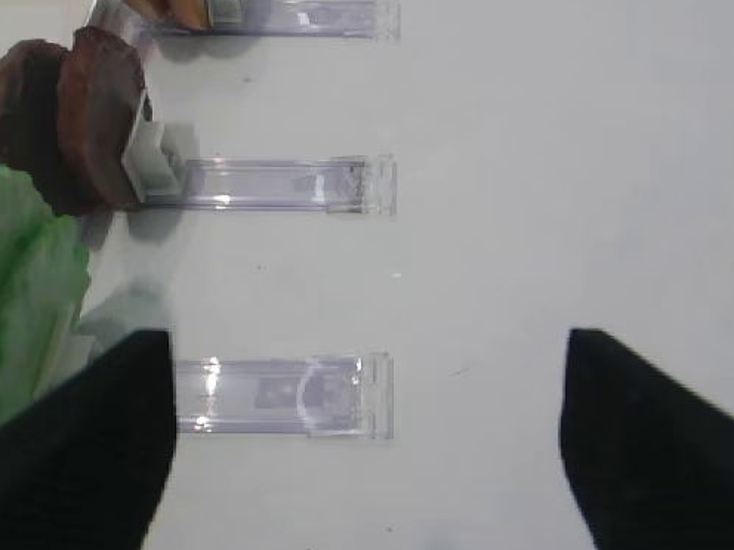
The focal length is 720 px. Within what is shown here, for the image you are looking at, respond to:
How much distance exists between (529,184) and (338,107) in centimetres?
11.9

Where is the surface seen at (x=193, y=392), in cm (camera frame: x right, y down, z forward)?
(-7.6, 5.1, 31.9)

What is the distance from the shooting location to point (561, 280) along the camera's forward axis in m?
0.352

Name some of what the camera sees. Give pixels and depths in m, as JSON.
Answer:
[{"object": "lettuce", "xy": [3, 294], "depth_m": 0.243}]

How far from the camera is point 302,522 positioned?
0.959 feet

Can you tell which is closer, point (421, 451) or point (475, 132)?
point (421, 451)

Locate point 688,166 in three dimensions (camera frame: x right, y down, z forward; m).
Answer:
(0.176, -0.060, 0.394)

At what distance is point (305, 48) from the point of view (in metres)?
0.442

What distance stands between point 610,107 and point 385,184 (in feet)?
0.479

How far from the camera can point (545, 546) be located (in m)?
0.289

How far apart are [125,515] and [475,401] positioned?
0.231 metres

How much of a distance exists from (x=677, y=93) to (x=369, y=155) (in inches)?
7.48

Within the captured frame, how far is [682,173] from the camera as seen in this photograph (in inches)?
15.40

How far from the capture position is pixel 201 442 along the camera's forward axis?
1.008 ft

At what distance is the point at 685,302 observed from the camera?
1.140 ft

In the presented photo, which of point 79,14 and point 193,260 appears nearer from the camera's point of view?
point 193,260

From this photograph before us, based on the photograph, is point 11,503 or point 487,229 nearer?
point 11,503

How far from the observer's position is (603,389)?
105mm
